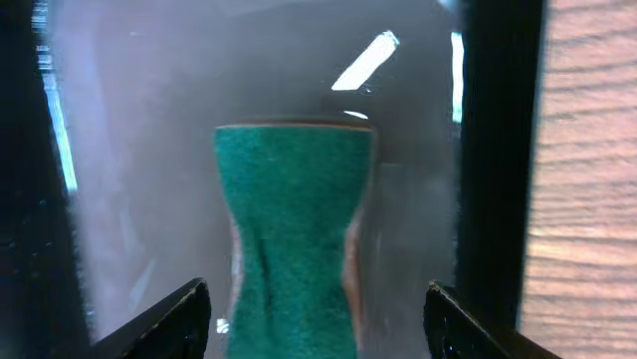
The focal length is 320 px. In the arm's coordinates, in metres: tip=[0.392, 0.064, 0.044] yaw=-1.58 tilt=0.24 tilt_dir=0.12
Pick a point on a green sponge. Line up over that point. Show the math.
Green sponge: pixel (293, 166)
Going straight down, the gripper lands at: (317, 267)
Gap right in the image ≈ -0.008 m
Gap up in the image ≈ 0.036 m
Image right, in the arm's axes = (cos(yaw), sin(yaw)) = (cos(-1.58), sin(-1.58)) = (-0.009, -1.000)
Image up, in the arm's axes = (-sin(yaw), cos(yaw)) = (1.000, -0.009)
Move = gap right * image right + gap up * image up = -0.008 * (-0.009, -1.000) + 0.036 * (1.000, -0.009) = (0.036, 0.008) m
Target = tip + move = (0.392, 0.064) + (0.036, 0.008) = (0.428, 0.072) m
Length of the move = sqrt(0.036^2 + 0.008^2) = 0.037 m
Lined up before the move (within 0.02 m)? 0.037 >= 0.02, so no
